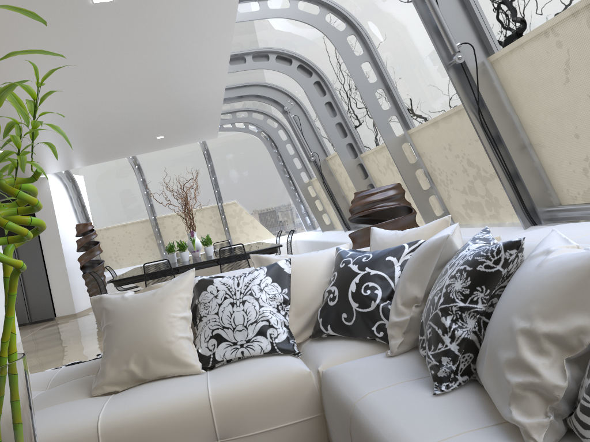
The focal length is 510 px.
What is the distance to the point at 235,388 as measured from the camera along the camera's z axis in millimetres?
2197

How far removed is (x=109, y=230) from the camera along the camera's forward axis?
1160 centimetres

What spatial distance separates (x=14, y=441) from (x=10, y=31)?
3646 millimetres

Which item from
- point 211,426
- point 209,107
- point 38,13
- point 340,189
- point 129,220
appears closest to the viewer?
point 211,426

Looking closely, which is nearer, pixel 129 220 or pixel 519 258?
pixel 519 258

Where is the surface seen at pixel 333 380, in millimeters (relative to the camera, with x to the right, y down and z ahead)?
(157, 641, 2057)

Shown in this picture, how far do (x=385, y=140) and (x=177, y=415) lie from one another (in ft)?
11.8

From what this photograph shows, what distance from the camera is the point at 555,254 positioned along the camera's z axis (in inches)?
55.3

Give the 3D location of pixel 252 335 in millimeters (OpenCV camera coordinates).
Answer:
(-206, 557, 2487)

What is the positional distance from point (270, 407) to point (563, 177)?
2457 mm

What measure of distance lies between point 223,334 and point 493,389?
4.70ft

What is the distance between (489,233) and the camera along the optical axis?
2020mm

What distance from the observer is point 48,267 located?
1049 cm

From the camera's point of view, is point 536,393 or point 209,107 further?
point 209,107

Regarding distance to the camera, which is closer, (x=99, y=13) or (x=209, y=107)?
(x=99, y=13)

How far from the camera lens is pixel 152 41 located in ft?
14.8

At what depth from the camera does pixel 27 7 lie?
138 inches

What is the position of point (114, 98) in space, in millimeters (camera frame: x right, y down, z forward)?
(-2113, -1439, 5976)

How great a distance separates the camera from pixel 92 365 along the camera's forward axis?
3.06 meters

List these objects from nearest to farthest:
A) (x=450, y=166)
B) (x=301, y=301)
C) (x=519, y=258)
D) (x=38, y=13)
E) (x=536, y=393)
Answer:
(x=536, y=393) < (x=519, y=258) < (x=301, y=301) < (x=38, y=13) < (x=450, y=166)

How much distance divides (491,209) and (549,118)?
1.27 m

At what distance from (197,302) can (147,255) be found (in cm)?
956

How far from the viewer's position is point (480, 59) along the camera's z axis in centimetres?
346
